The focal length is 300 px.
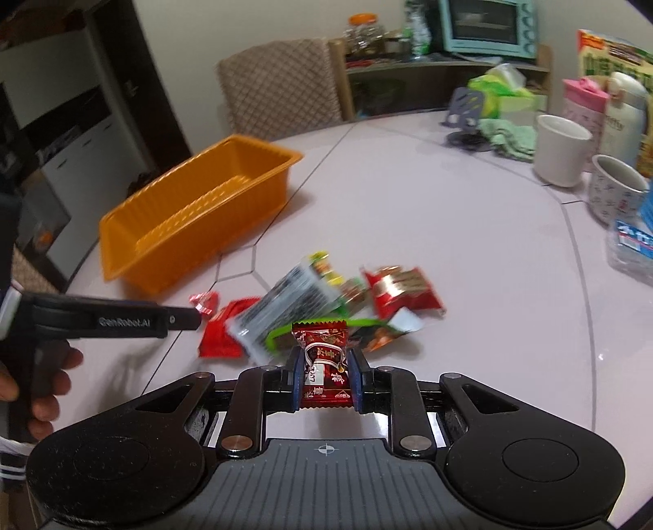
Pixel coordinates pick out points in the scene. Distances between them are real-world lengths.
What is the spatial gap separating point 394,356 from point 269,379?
0.513 feet

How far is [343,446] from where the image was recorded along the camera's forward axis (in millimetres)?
57

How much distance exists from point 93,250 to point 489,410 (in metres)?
0.649

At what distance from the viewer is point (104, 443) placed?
0.046 m

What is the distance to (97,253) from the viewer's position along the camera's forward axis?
45.5cm

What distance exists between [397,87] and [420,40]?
0.300 metres

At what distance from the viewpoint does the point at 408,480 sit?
0.149 feet

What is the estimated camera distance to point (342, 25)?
94.6 centimetres

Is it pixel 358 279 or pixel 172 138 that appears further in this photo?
pixel 172 138

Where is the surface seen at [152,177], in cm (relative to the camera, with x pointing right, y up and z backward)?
(-180.1, 106.5, -262.9)

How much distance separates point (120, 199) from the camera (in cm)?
227.4

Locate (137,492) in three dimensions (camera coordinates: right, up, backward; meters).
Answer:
(-0.033, -0.037, -0.036)

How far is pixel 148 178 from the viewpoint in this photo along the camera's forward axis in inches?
102.27

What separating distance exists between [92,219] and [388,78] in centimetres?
234.9

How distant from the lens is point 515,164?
0.377 metres

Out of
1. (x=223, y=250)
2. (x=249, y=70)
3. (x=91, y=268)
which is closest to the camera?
(x=223, y=250)

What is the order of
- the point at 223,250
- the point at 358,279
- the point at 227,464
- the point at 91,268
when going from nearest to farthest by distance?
the point at 227,464
the point at 358,279
the point at 223,250
the point at 91,268

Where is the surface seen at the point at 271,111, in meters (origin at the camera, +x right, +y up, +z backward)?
(-0.217, 0.660, -1.034)

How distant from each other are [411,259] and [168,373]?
10.34 inches

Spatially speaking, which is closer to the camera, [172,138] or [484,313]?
[484,313]

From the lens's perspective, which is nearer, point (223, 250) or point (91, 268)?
point (223, 250)

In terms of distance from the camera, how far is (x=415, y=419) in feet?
0.214

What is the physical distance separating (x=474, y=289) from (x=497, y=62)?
1117mm
